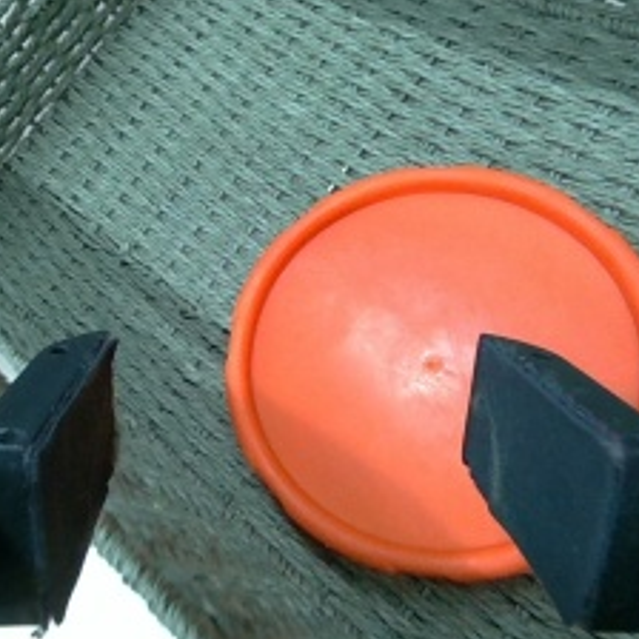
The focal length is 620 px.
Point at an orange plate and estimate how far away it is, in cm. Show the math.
Pixel: (443, 255)
Edge pixels: (293, 516), (589, 215)
Apparent size = √((589 − 293)² + (516 − 215)²) = 422 px
Actual size ≈ 14.4 cm
Depth = focal length × actual size / apparent size = 620 × 14.4 / 422 = 21.2 cm
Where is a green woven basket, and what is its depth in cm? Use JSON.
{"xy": [61, 172], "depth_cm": 35.2}
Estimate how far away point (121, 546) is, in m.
0.133
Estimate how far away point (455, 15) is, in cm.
28.2
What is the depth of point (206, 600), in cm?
14.0
